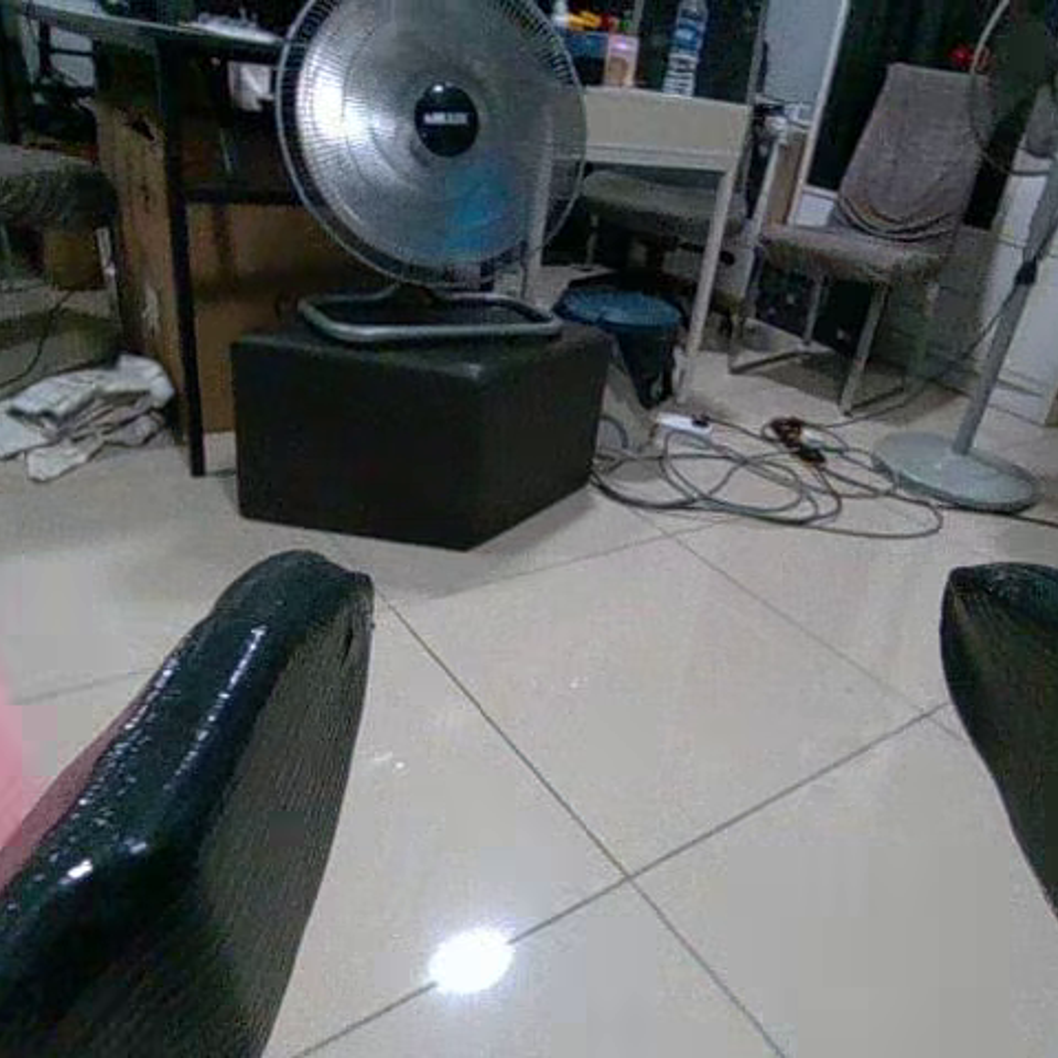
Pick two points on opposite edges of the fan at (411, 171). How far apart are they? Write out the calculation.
Actual size ≈ 40.6 cm
Edges: (292, 171), (580, 171)
Apparent size = 580 − 292 = 288 px
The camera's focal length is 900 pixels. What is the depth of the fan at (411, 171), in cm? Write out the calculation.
Depth = focal length × actual size / apparent size = 900 × 40.6 / 288 = 126.9 cm
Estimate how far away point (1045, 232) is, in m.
1.668
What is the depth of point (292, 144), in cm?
119.0
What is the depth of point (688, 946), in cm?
83.7
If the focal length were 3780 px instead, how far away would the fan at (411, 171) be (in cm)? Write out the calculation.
Depth = focal length × actual size / apparent size = 3780 × 40.6 / 288 = 532.9 cm
